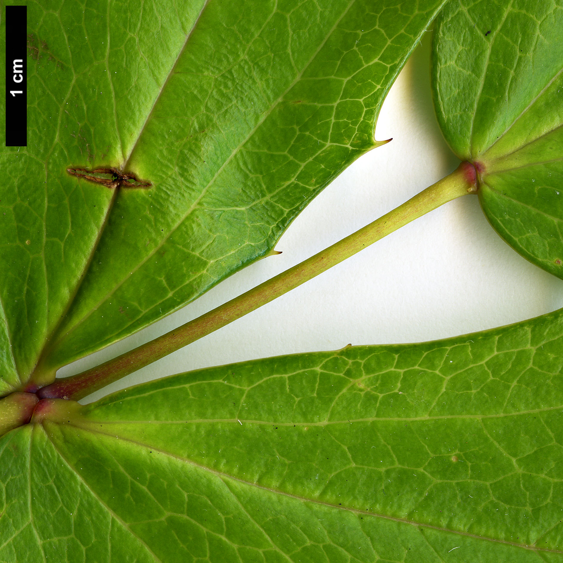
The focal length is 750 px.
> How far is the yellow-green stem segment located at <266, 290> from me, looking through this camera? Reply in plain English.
The yellow-green stem segment located at <266, 290> is at a depth of 5.4 cm.
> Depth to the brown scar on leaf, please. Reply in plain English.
The depth of the brown scar on leaf is 5.2 cm.
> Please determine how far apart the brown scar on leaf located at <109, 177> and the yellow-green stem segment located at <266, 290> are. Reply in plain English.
Straight-line distance, the brown scar on leaf located at <109, 177> to the yellow-green stem segment located at <266, 290>: 1.4 cm.
